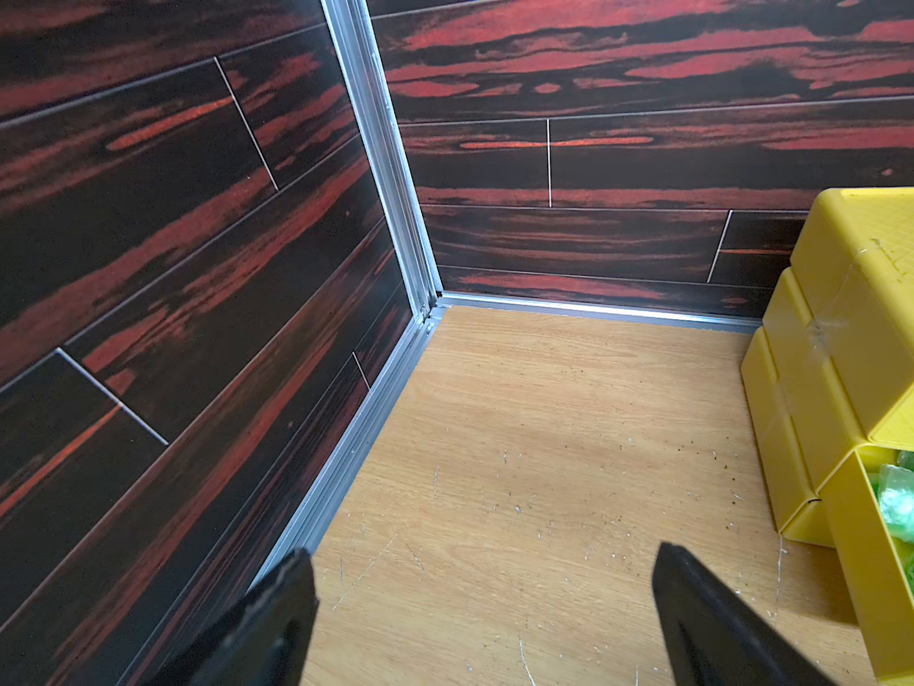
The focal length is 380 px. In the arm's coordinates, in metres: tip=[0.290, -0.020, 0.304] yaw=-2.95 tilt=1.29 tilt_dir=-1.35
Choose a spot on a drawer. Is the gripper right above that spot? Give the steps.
Drawer: at (897, 309)
Going straight down, the gripper lands: below the picture
Gap right in the picture: about 0.254 m
Gap up in the picture: about 0.152 m
Picture right, in the arm's axes = (cos(yaw), sin(yaw)) = (cos(-2.95), sin(-2.95)) = (-0.982, -0.190)
Picture up, in the arm's axes = (-sin(yaw), cos(yaw)) = (0.190, -0.982)
Move = gap right * picture right + gap up * picture up = 0.254 * (-0.982, -0.190) + 0.152 * (0.190, -0.982) = (-0.221, -0.198) m
New position = tip + move = (0.290, -0.020) + (-0.221, -0.198) = (0.069, -0.218) m
Distance to move = sqrt((-0.221)^2 + (-0.198)^2) = 0.297 m
Lined up (within 0.02 m)? 0.297 >= 0.02, so no
